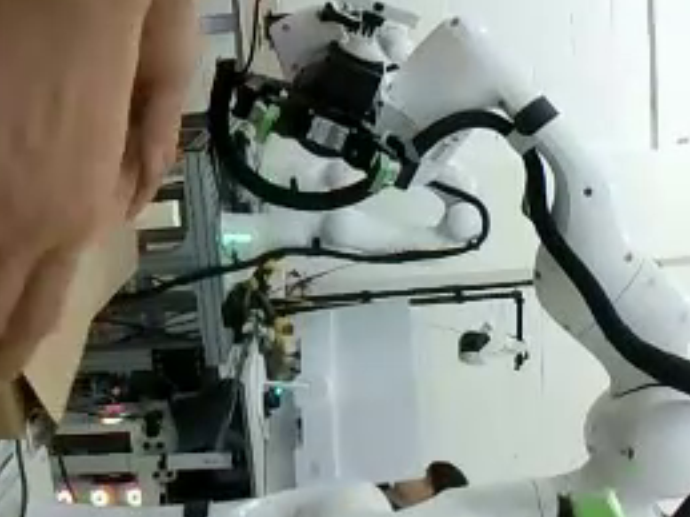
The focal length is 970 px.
Tell me: the surface at (331, 382) or the surface at (672, 110), which is nearer the camera?
Answer:
The surface at (331, 382).
Please report the distance between the lens and the surface at (331, 283). Use meters.
Answer:
3.26 m.
Which of the two, the surface at (123, 310) or the surface at (512, 430), is further from the camera?
Answer:
The surface at (512, 430).
How much more depth does the surface at (651, 214) have than the surface at (169, 475)? Use meters.
Answer:
1.78 m.
Say how far the surface at (123, 310) is from the surface at (672, 110). Use meters.
Answer:
2.87 m.
